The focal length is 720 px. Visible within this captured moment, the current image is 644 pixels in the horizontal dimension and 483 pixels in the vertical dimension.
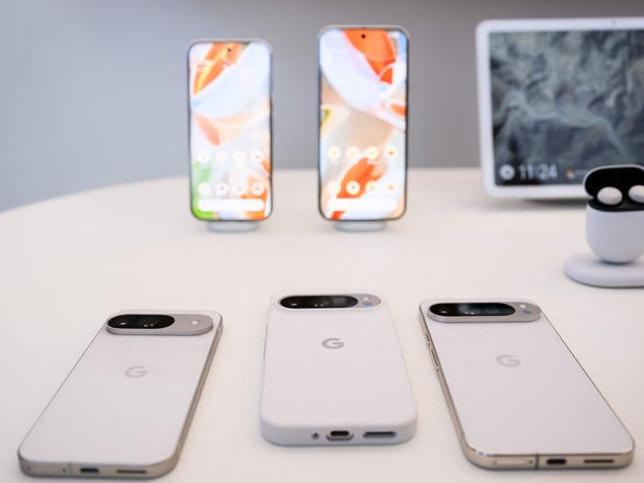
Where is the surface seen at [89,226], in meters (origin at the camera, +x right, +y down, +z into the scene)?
(-0.26, -0.02, 0.81)

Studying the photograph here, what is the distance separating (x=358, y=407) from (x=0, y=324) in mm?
305

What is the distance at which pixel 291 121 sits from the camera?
1281mm

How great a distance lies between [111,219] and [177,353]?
42cm

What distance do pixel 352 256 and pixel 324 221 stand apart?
131 millimetres

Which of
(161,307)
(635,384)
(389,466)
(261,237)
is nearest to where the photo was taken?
(389,466)

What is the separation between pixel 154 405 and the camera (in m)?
0.40

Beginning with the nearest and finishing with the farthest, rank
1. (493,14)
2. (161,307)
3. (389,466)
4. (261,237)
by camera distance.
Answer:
(389,466)
(161,307)
(261,237)
(493,14)

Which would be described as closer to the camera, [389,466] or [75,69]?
[389,466]

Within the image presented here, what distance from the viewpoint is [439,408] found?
1.36 feet

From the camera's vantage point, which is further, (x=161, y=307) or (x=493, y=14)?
(x=493, y=14)

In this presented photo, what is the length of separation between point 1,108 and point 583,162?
1012 mm

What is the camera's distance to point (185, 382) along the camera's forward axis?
1.40 ft

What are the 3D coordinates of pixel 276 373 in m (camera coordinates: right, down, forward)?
(-0.03, 0.08, 0.43)

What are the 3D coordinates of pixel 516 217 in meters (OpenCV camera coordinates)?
(0.23, -0.03, 0.84)

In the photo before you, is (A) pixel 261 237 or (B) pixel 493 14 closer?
(A) pixel 261 237

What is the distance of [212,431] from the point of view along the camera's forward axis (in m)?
0.39

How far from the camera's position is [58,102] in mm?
1294

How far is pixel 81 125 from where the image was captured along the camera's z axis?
1.31m

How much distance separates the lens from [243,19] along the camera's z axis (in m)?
1.22

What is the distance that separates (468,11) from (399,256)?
67 centimetres

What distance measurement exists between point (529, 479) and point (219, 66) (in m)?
0.57

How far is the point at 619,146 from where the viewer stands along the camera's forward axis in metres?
0.86
